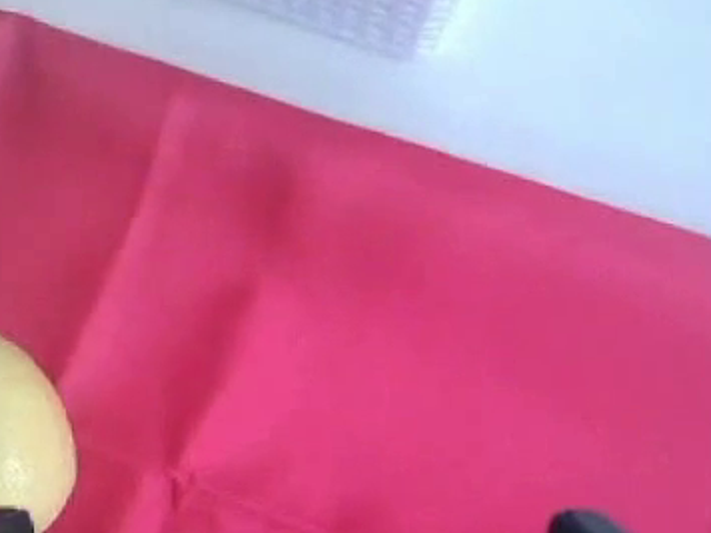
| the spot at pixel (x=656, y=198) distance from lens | 0.344 meters |
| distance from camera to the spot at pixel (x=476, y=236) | 0.332 meters |
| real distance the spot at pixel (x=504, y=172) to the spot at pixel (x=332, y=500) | 0.123 meters |
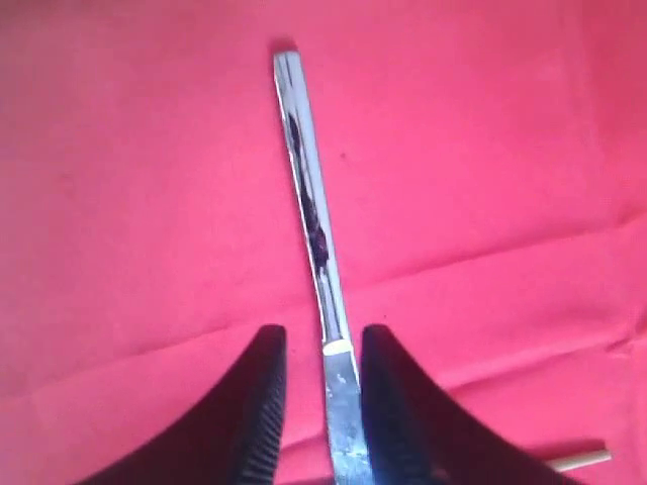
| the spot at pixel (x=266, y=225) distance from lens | 0.181 meters |
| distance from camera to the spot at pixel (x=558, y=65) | 0.186 meters |
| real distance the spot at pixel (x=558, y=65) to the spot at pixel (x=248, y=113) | 0.116 meters |
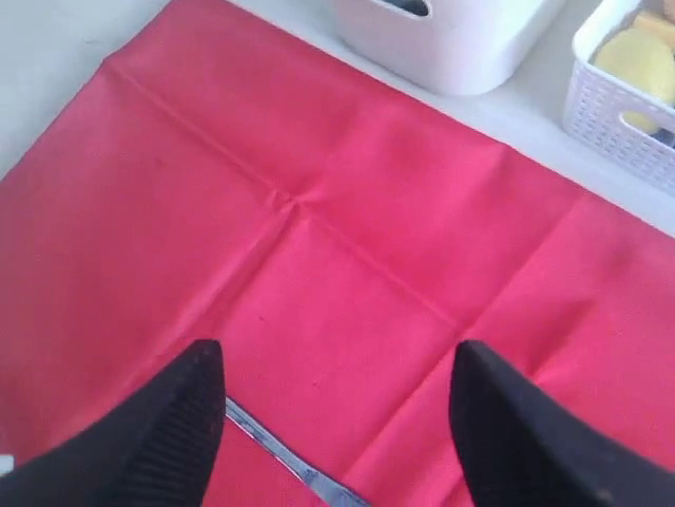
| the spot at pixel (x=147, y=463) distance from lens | 0.075 meters |
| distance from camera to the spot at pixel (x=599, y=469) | 0.069 meters |
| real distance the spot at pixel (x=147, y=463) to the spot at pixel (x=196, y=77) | 0.421 meters |
